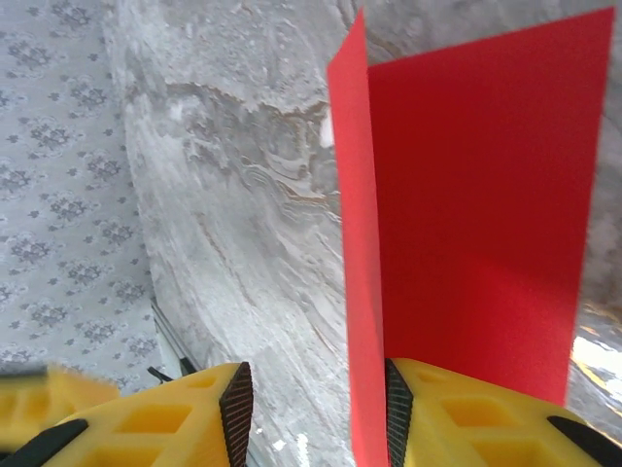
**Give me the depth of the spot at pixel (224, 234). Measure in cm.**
~30.7 cm

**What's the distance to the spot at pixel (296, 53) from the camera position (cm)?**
~17.3 cm

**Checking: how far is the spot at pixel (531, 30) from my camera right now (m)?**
~0.092 m

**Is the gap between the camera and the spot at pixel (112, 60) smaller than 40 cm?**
no

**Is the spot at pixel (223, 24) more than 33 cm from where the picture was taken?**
no

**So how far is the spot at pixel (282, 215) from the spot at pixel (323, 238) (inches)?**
~1.5 in

